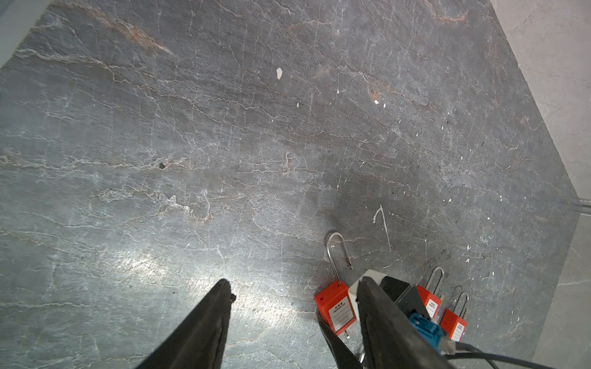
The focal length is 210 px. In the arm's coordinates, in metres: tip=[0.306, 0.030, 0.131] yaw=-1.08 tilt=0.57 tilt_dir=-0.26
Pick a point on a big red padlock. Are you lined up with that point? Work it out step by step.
Big red padlock: pixel (333, 301)
Going straight down, the gripper lands at: (243, 223)
Error right in the picture ≈ 0.098 m
Error up in the picture ≈ -0.092 m
Picture right, in the arm's axes = (cos(yaw), sin(yaw)) = (cos(-1.08), sin(-1.08)) = (0.471, -0.882)
Picture up, in the arm's axes = (-sin(yaw), cos(yaw)) = (0.882, 0.471)
Move = error right * picture right + error up * picture up = 0.098 * (0.471, -0.882) + (-0.092) * (0.882, 0.471) = (-0.035, -0.130) m
New position = tip + move = (0.306, 0.030) + (-0.035, -0.130) = (0.271, -0.100) m
Distance to move = sqrt((-0.035)^2 + (-0.130)^2) = 0.135 m
Lined up (within 0.02 m)? 0.135 >= 0.02, so no
